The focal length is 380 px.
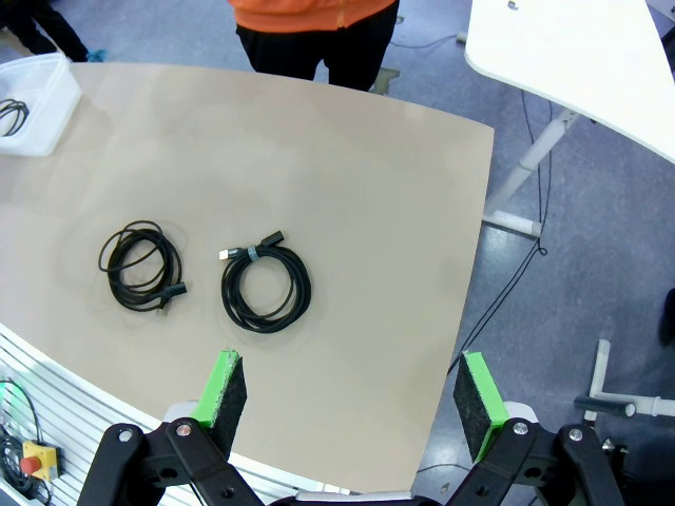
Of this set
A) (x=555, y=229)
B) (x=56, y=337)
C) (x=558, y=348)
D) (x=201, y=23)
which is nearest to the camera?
(x=56, y=337)

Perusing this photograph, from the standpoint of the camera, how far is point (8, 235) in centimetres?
57.2

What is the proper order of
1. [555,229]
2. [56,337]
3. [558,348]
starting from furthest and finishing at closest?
[555,229]
[558,348]
[56,337]

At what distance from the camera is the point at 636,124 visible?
60.5cm

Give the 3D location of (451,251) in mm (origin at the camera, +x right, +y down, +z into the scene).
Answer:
(162, -16, 539)

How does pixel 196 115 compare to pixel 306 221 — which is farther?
pixel 196 115

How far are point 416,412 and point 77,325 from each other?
0.549 meters

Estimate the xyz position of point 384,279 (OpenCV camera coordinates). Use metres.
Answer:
(0.062, 0.024, 0.531)

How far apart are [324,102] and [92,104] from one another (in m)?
0.497

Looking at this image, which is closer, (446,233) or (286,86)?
(446,233)

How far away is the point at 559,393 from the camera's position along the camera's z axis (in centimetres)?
131.0

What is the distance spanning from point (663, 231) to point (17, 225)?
2.462m

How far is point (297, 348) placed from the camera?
0.512 meters

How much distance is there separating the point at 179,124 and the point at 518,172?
955 millimetres

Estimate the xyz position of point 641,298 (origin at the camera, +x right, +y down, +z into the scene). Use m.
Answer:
(1.395, 0.167, 1.370)

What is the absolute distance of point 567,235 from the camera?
1.451 metres

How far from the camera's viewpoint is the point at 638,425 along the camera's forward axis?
1.239 metres

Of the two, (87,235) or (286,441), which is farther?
(87,235)

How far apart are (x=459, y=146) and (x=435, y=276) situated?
0.221 meters

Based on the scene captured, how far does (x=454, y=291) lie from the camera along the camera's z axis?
524 mm

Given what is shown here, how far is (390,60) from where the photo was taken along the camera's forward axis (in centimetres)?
168.0

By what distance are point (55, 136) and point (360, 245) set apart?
2.158ft

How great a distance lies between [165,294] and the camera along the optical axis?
1.698 ft
